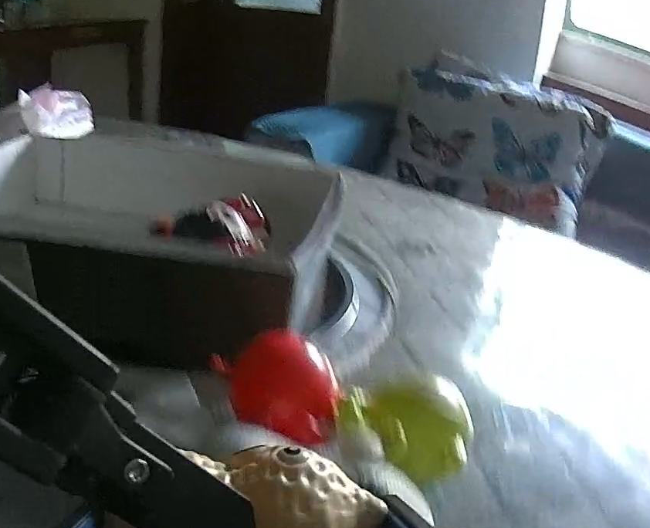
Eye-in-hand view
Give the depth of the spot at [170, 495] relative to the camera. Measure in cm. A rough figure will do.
9
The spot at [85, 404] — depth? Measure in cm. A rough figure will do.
9
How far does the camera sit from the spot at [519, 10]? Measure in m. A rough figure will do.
1.56
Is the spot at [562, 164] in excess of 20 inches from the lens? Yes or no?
yes
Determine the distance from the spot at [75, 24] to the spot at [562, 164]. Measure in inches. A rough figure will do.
75
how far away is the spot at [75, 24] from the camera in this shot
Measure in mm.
2056
